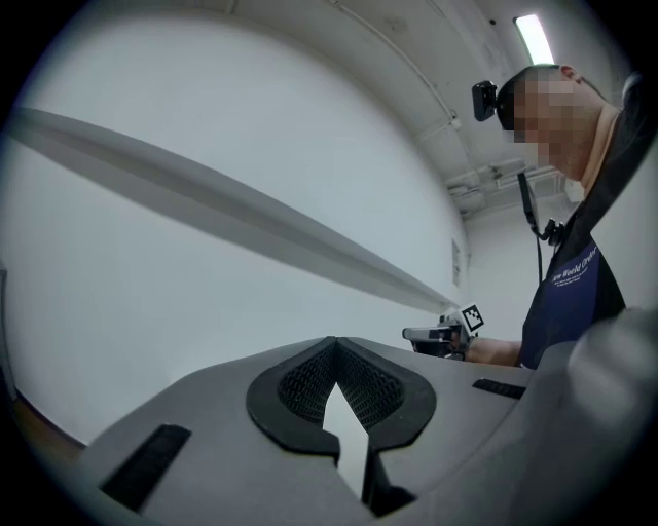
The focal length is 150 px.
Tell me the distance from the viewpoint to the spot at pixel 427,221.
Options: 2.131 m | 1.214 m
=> 1.214 m
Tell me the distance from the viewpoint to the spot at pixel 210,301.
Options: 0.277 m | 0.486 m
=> 0.486 m
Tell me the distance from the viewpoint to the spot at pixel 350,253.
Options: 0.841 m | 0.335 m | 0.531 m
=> 0.841 m
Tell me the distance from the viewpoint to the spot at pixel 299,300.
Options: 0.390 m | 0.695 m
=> 0.695 m
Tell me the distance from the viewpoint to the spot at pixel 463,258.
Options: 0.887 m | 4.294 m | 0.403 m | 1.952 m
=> 1.952 m
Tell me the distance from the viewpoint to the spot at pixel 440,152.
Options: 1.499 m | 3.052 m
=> 1.499 m
